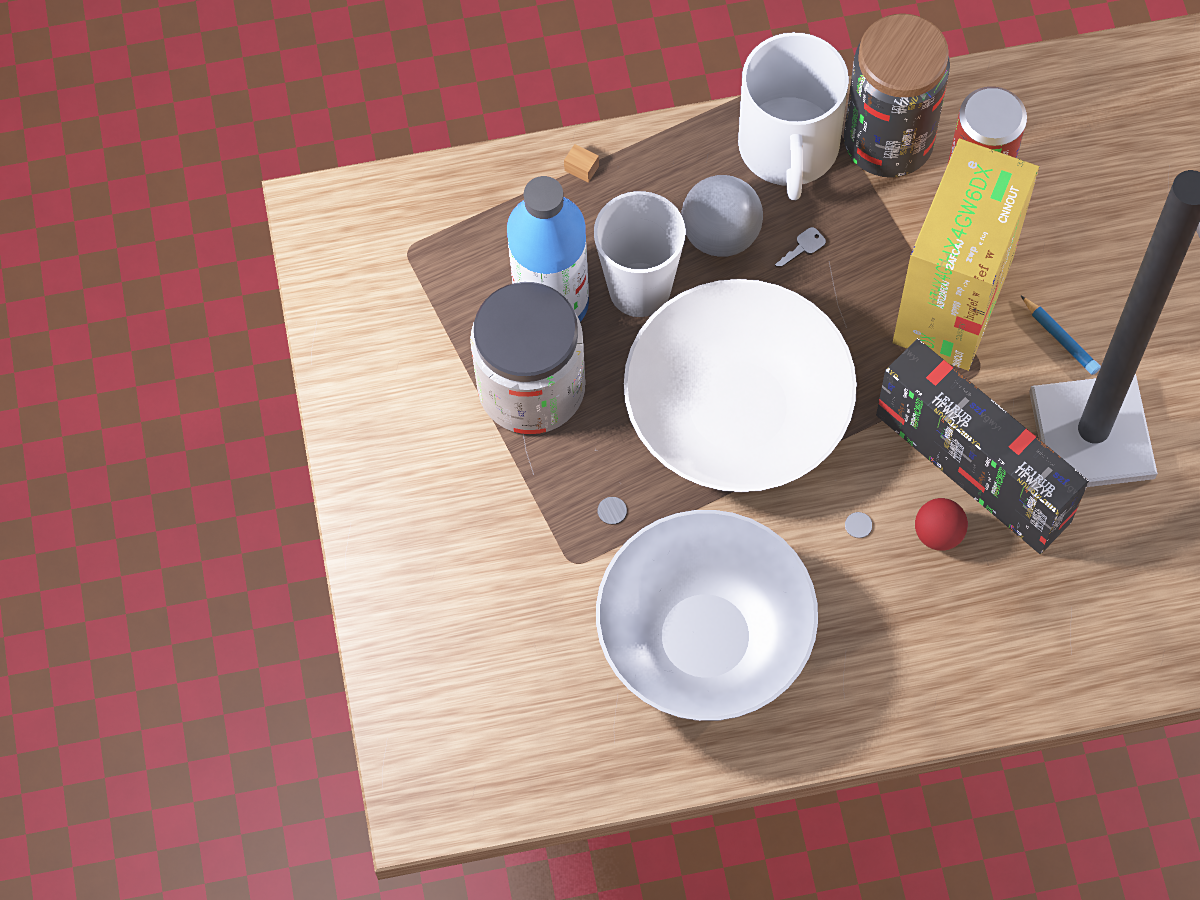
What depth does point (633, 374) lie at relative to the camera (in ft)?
6.761

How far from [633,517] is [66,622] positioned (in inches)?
39.00

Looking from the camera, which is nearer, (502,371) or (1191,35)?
(502,371)

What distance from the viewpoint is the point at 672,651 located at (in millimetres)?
2012

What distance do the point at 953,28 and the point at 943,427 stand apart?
1207 mm

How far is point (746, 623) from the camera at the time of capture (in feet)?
6.625

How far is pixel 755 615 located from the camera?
2020 mm

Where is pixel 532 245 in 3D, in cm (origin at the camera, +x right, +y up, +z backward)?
(-5.2, 15.7, -199.1)

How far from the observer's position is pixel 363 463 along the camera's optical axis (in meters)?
2.081

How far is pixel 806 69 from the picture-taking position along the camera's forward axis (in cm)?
215.0

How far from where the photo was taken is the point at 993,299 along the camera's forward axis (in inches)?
81.08

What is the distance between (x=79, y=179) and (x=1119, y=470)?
1.457 meters

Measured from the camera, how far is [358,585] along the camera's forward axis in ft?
6.697

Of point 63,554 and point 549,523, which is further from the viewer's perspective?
point 63,554

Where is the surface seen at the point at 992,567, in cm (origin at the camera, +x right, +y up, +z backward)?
(30.8, -9.2, -203.8)

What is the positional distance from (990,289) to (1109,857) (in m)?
0.956
